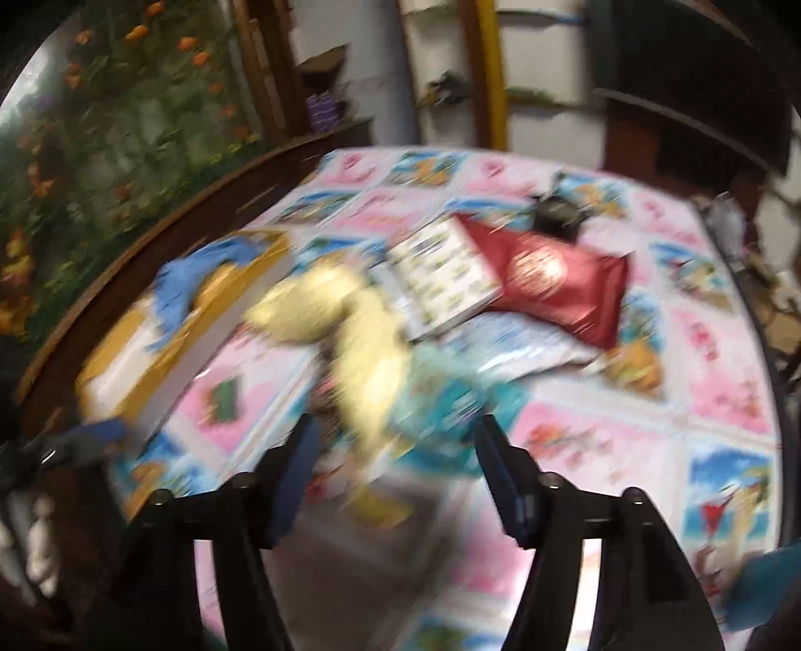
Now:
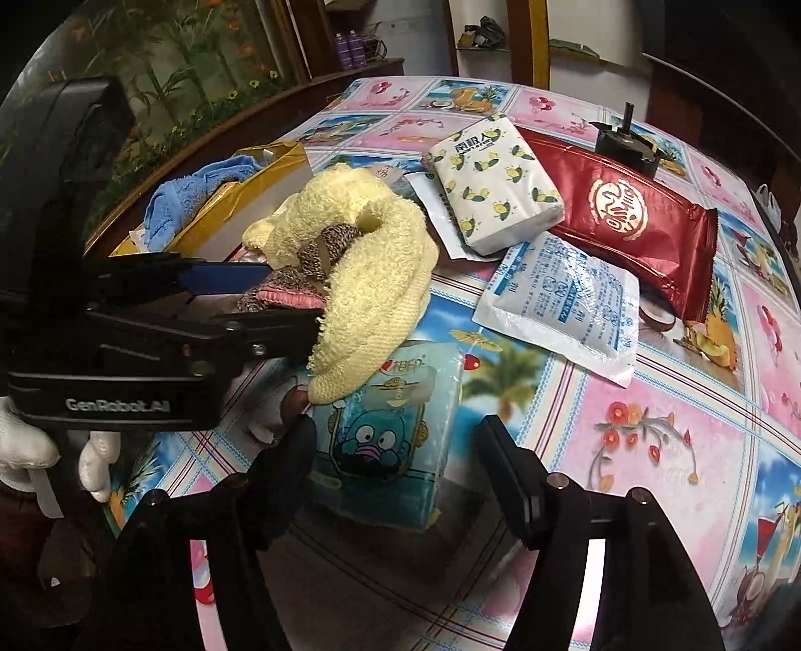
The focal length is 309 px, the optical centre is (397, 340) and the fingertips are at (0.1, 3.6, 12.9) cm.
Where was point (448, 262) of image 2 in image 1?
[413, 339]
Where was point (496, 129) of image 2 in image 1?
[446, 231]
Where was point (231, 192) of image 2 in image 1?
[235, 277]
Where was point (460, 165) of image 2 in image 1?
[418, 265]
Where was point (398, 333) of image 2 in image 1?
[384, 399]
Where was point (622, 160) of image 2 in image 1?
[545, 229]
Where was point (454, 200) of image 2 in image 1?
[415, 294]
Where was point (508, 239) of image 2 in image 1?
[458, 320]
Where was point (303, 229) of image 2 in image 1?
[298, 318]
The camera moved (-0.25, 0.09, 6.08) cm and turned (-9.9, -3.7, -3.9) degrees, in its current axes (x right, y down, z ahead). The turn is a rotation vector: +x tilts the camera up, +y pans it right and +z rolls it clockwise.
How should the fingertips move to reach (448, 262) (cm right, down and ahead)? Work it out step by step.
In image 1: (413, 339)
Lens distortion: too large to triangulate
Estimated depth ≈ 17.7 cm
Right of the camera ≈ 3.0 cm
Down from the camera ≈ -4.6 cm
From the fingertips = (right, down, depth) - fingertips = (3.0, -4.6, 17.7) - (0.1, 3.6, 12.9) = (2.9, -8.2, 4.8) cm
Between the fingers? no
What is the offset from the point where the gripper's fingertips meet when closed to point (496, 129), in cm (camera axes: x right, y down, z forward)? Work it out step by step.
In image 1: (446, 231)
Lens distortion: too large to triangulate
Estimated depth ≈ 13.3 cm
Right of the camera ≈ 5.4 cm
Down from the camera ≈ -11.4 cm
From the fingertips = (right, down, depth) - fingertips = (5.4, -11.4, 13.3) - (0.1, 3.6, 12.9) = (5.3, -15.0, 0.4) cm
Between the fingers? no
